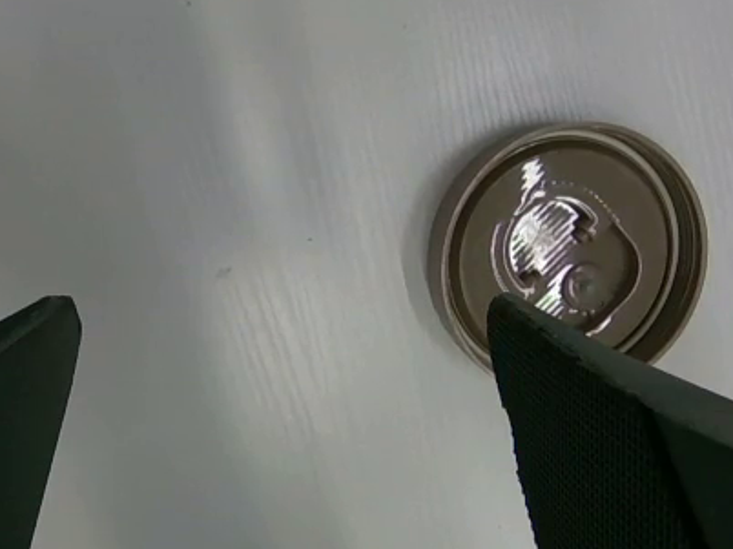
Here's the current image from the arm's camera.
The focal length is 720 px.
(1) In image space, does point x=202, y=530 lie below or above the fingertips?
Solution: Below.
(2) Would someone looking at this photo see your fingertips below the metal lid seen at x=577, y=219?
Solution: Yes.
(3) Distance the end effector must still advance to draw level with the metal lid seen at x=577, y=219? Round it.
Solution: 11 cm.
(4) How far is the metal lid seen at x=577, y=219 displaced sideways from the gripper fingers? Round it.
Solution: Right by 13 cm.
